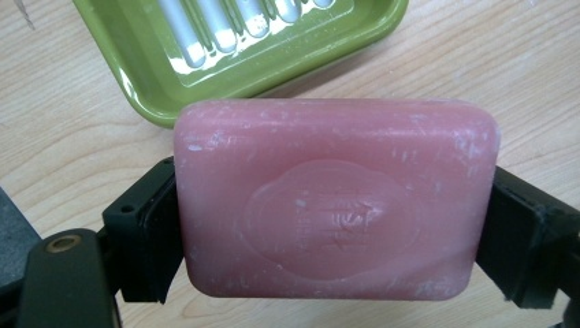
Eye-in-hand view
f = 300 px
**Question:** Against the pink soap bar at (x=335, y=187) as a reference, what is the depth of the green dish at (x=285, y=47) relative to the camera? Answer farther or closer.
**Answer:** farther

**Question:** Ignoring left and right, is the green dish at (x=285, y=47) up or down from the pink soap bar at (x=335, y=187) in the picture?
**Answer:** up

